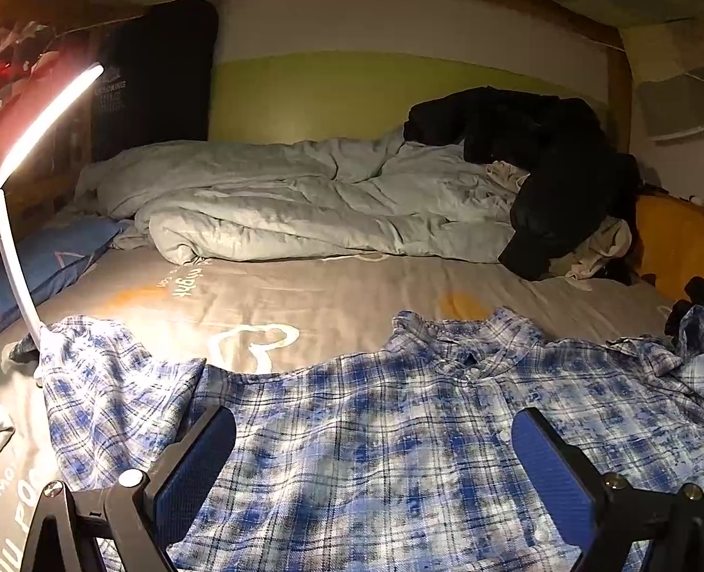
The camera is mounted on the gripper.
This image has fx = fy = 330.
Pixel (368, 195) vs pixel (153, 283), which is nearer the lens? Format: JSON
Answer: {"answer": "pixel (153, 283)"}
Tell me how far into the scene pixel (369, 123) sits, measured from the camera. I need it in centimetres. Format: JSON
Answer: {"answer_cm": 93.9}
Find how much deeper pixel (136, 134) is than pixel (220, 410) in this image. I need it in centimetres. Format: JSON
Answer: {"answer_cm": 73.0}
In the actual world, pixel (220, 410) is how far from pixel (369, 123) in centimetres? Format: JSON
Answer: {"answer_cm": 100.9}
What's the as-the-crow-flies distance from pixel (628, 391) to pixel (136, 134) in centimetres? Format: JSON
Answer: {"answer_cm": 133.2}
